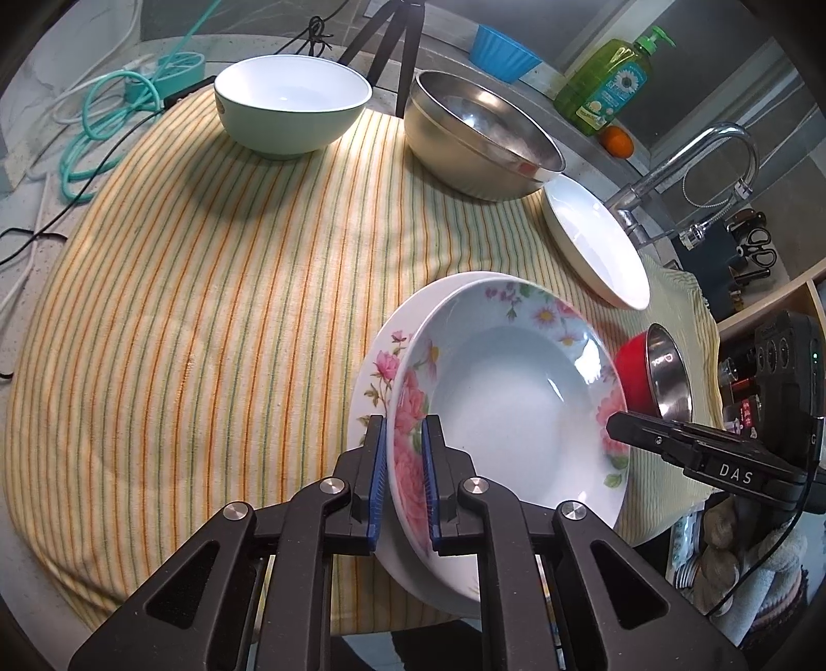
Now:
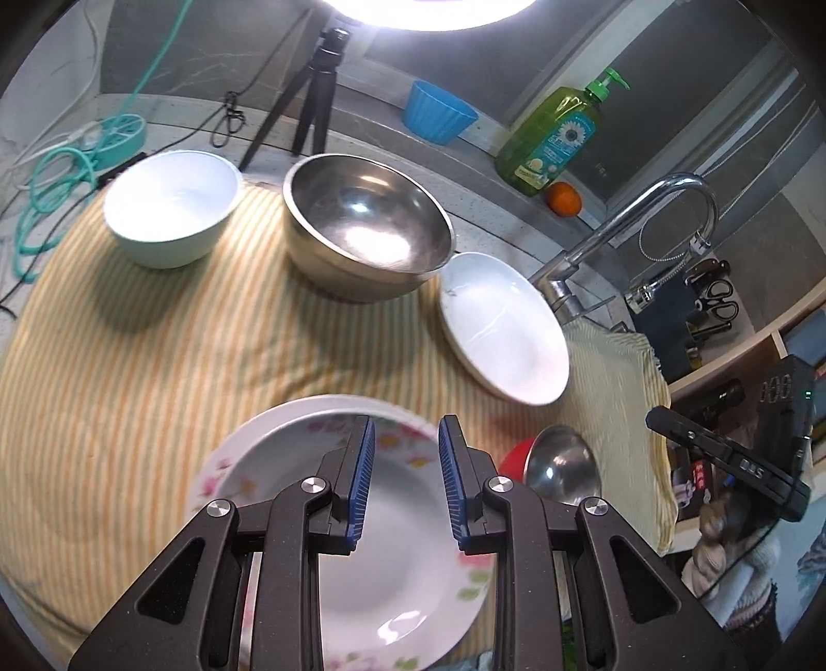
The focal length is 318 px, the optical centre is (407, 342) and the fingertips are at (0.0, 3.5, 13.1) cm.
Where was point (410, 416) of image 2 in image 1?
[557, 296]
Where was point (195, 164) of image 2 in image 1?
[304, 66]
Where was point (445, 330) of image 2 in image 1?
[555, 235]
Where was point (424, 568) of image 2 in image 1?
[574, 454]
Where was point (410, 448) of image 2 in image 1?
[562, 325]
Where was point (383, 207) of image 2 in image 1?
[489, 123]
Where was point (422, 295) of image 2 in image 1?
[525, 206]
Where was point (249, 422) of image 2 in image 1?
[415, 295]
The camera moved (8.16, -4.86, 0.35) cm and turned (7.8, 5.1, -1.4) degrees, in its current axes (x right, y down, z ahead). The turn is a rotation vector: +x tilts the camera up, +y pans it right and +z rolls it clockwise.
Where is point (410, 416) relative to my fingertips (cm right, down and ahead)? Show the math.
Match in image 1: (557, 296)
Lens distortion: too large to triangulate
Estimated depth ≈ 19.5 cm
Right of the camera = (x - centre x) × depth / focal length = (410 - 407) × 19.5 / 318 = 0.2 cm
Down from the camera = (y - centre y) × depth / focal length = (416 - 342) × 19.5 / 318 = 4.5 cm
From the fingertips = (right, down, depth) - fingertips = (0.2, 4.5, 19.5) - (0.0, 3.5, 13.1) = (0.2, 1.0, 6.4) cm
Would the fingertips close on that exact spot? no
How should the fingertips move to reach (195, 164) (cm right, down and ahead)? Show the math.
Match in image 1: (304, 66)
Lens distortion: too large to triangulate
Estimated depth ≈ 18.6 cm
Right of the camera ≈ -17.3 cm
Down from the camera ≈ -14.5 cm
From the fingertips = (right, down, depth) - fingertips = (-17.3, -14.5, 18.6) - (0.0, 3.5, 13.1) = (-17.3, -18.0, 5.5) cm
Would the fingertips close on that exact spot? no
